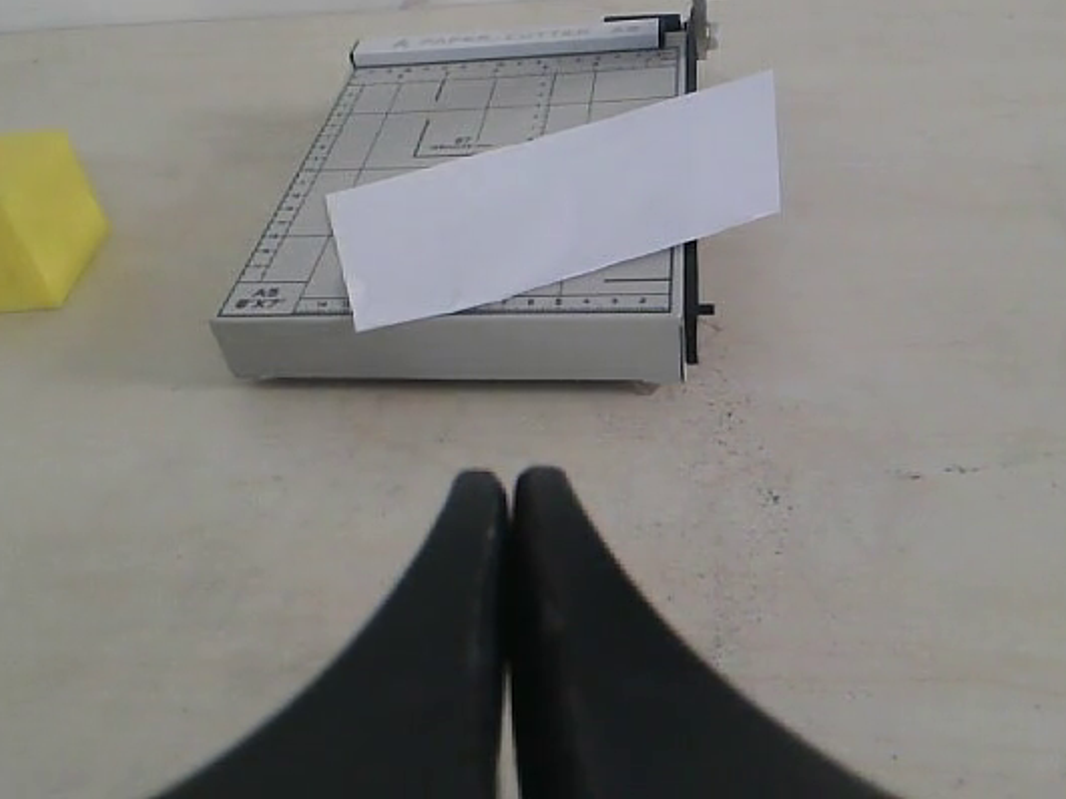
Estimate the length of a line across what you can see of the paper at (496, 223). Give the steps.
Actual span: about 17.8 cm
Edges: (342, 267), (775, 146)
Apparent span = sqrt((775 - 342)^2 + (267 - 146)^2) = 450 px
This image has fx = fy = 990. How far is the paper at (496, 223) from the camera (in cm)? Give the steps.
Depth = focal length * actual span / apparent span = 990 * 17.8 / 450 = 39.2 cm
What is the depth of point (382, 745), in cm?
6.4
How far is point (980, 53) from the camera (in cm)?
51.9
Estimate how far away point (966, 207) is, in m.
0.422
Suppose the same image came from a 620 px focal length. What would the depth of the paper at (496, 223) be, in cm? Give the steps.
Depth = focal length * actual span / apparent span = 620 * 17.8 / 450 = 24.5 cm
